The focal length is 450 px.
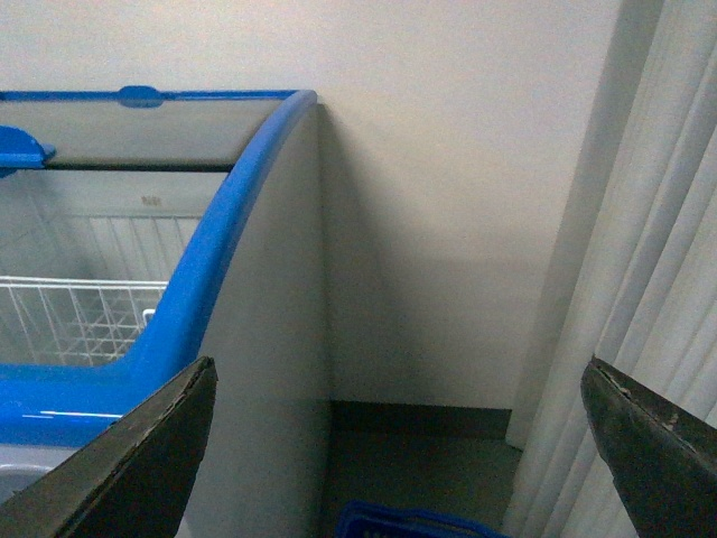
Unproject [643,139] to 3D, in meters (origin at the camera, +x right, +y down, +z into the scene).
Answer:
(0.308, -0.146, 0.478)

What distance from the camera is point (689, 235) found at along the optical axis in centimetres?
42.7

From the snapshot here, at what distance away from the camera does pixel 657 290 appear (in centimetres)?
47.5

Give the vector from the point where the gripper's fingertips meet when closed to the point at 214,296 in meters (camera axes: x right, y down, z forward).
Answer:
(-0.106, -0.008, 0.201)

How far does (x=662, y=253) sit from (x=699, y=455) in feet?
1.551

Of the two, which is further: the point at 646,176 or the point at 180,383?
the point at 646,176

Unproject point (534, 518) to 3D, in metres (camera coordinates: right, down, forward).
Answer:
(0.301, 0.417, 0.756)

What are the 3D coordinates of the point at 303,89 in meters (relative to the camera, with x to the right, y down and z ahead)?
(-0.085, -0.282, 0.677)

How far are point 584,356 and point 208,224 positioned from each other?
1.711 feet

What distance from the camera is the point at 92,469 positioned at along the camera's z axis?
6.6cm

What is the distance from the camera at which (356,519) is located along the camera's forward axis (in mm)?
720

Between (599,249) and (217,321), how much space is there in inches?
19.37

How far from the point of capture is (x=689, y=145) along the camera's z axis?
0.415 metres

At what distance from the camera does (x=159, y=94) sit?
713mm

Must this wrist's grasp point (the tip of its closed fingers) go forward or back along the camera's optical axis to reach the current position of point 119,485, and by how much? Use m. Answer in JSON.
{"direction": "back", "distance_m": 0.034}

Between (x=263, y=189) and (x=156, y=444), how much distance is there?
0.373 meters

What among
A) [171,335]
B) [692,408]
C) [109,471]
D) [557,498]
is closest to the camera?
[109,471]

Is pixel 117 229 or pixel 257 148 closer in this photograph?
pixel 257 148

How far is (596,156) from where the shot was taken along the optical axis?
62.6 cm

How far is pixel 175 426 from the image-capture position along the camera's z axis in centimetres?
8.1

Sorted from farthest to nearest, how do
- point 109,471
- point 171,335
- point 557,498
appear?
point 557,498, point 171,335, point 109,471

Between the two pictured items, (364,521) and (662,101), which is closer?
(662,101)

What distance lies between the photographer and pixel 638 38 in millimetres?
540

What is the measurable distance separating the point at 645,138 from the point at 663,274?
0.478 ft

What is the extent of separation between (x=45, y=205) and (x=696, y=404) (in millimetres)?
915

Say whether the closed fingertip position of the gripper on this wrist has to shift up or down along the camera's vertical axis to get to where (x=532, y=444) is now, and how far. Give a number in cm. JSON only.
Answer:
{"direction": "down", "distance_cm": 26.9}

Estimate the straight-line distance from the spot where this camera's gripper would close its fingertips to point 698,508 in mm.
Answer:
57
